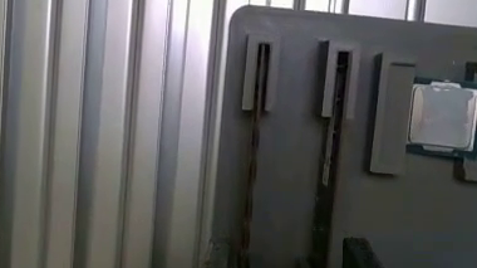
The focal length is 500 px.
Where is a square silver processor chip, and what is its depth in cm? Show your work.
Pixel: (446, 110)
Edge pixels: (442, 151), (448, 82)
Size in the image = sqrt((448 - 442)^2 + (151 - 82)^2) = 69 px
Actual size ≈ 3.4 cm
Depth = focal length * actual size / size in the image = 500 * 3.4 / 69 = 24.6 cm
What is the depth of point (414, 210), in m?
0.251
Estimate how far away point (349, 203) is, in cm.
25.0
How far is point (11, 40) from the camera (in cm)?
24.5
